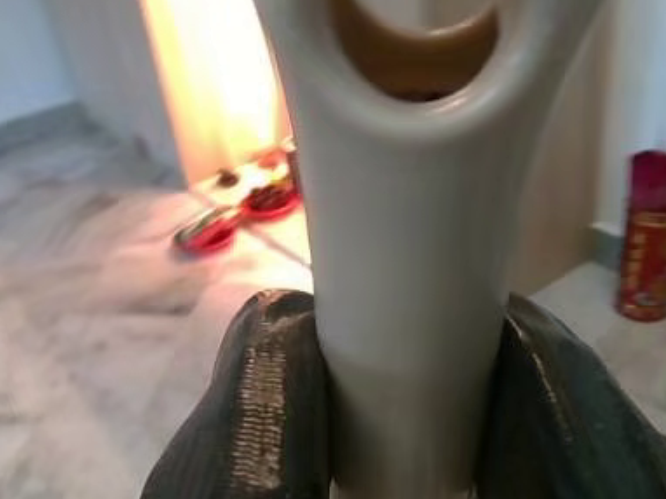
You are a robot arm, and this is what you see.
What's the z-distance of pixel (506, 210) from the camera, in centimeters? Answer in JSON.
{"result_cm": 6.7}
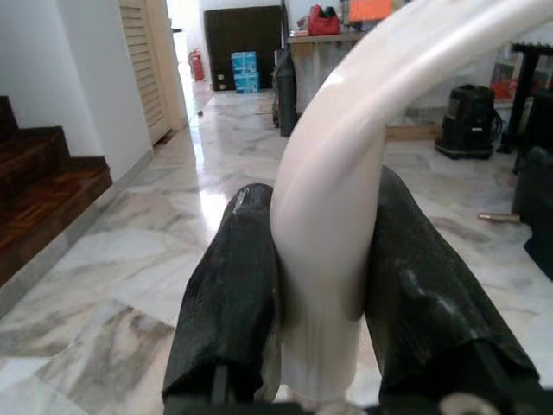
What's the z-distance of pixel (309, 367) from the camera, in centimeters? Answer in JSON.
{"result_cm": 8.5}
